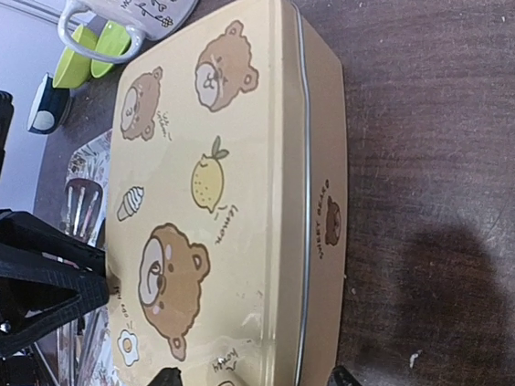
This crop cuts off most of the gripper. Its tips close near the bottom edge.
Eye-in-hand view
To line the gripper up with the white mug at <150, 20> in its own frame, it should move 3.7 in to the left and 6.3 in up.
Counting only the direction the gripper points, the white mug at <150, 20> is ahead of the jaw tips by 9.0 in.
